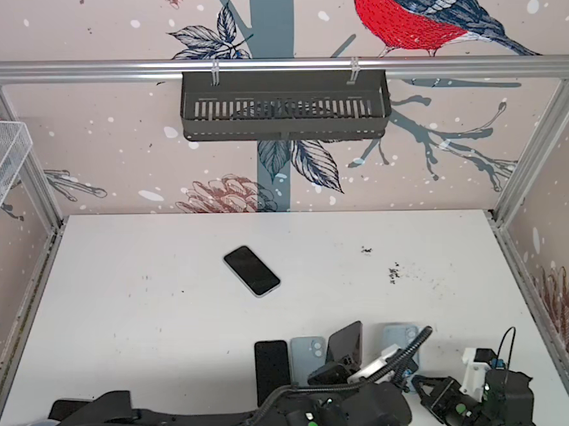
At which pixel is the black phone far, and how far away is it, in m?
(258, 276), 1.147 m
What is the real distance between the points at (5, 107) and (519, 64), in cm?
109.0
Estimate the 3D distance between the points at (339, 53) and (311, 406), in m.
0.734
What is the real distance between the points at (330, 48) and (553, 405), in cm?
84.4
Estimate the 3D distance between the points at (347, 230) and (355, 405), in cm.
72.9
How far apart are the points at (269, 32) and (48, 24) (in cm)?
43.5
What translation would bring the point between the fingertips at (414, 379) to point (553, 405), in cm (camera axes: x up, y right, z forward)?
-6.4, 29.2, 5.0
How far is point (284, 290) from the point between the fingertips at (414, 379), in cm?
34.9
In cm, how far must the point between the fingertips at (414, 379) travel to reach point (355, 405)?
36.1
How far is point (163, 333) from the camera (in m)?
1.023
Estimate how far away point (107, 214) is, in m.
1.271
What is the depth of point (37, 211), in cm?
122.8
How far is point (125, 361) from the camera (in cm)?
98.2
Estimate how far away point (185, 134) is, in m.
0.945
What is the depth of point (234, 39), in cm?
95.3
